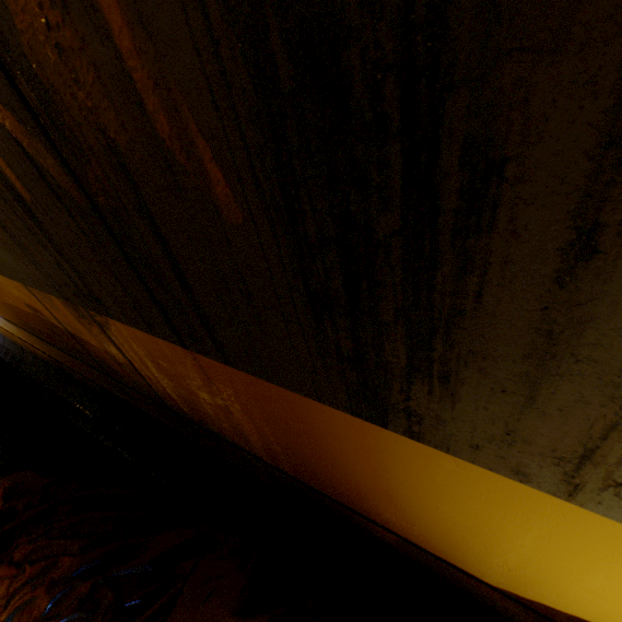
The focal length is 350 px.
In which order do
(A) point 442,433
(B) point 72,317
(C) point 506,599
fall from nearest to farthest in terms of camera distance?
(A) point 442,433 < (C) point 506,599 < (B) point 72,317

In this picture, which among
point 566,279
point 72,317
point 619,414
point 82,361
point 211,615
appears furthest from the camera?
point 82,361

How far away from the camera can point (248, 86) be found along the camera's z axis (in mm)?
529

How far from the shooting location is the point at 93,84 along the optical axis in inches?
27.1

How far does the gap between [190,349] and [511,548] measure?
4.41ft

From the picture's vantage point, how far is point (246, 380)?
1375mm

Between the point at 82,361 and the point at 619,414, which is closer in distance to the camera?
the point at 619,414

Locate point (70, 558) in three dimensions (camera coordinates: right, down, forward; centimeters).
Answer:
(-98, 100, 139)

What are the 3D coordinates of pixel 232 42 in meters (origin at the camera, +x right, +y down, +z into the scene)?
(-0.11, -0.39, 0.49)

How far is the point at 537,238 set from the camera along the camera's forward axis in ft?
1.57

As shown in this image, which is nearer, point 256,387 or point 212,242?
point 212,242

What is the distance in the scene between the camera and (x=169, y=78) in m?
0.59

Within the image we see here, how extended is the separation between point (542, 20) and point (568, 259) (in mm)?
277

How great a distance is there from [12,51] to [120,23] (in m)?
0.40

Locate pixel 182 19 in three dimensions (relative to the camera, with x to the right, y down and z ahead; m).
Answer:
(-0.19, -0.43, 0.51)

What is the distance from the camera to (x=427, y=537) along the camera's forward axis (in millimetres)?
1539

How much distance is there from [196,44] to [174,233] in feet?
1.56

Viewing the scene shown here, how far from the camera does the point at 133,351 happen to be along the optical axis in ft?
6.43

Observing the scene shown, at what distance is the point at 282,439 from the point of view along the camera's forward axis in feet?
5.44

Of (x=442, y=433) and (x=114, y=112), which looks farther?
(x=442, y=433)

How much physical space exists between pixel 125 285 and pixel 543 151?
137 cm

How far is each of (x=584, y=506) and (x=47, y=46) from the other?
4.99 feet

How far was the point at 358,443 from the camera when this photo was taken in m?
1.24
